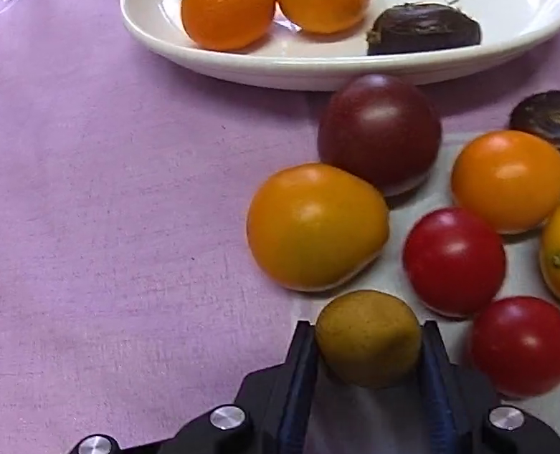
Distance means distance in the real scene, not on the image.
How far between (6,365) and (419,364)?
0.483 ft

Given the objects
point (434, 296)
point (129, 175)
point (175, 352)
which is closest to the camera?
point (434, 296)

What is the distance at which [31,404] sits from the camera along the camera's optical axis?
0.429 ft

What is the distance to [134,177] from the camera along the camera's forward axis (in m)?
0.175

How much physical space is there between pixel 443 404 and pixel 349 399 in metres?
0.042

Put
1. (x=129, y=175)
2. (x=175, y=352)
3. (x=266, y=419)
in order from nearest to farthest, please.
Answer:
(x=266, y=419)
(x=175, y=352)
(x=129, y=175)

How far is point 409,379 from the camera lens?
116 millimetres

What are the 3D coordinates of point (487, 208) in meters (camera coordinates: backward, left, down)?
(-0.121, -0.061, -0.006)

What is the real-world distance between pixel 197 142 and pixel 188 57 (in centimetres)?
3.6

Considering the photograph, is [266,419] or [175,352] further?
[175,352]

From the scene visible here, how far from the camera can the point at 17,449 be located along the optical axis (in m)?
0.122

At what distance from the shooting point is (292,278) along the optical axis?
12.3cm

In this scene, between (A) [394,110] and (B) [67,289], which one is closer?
(A) [394,110]

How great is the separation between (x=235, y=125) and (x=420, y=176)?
8.2 cm

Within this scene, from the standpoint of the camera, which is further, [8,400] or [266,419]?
[8,400]

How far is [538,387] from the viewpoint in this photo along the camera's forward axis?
0.309 ft

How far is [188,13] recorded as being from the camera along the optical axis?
18.0 cm

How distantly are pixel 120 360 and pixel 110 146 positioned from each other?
9.7 cm

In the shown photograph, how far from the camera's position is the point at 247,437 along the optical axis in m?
0.077

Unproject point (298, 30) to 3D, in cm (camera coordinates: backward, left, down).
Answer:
(-20.4, -0.6, -9.7)

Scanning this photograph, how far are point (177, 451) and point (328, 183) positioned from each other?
7.9 cm

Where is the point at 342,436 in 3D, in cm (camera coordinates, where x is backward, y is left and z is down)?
(-11.2, -1.5, 5.8)

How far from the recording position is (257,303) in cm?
13.8
